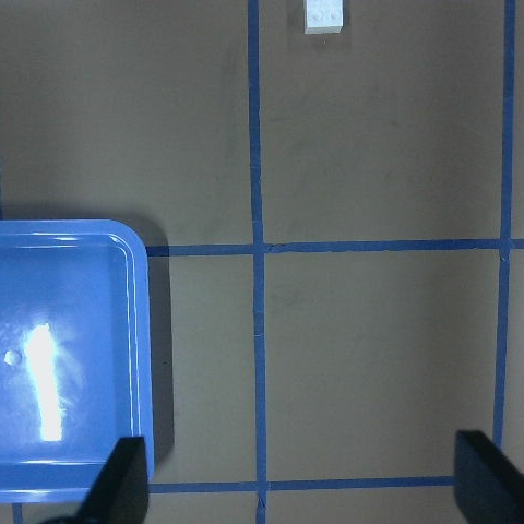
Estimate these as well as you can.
What lateral and vertical jog brings the TCP onto the line toward the white block?
(A) left by 4 cm, up by 23 cm (B) left by 4 cm, down by 23 cm (C) right by 4 cm, up by 23 cm (D) right by 4 cm, down by 23 cm
Answer:
C
What's the approach distance from the fingertips to the white block?
(A) 302 cm (B) 67 cm (C) 142 cm (D) 31 cm
Answer:
D
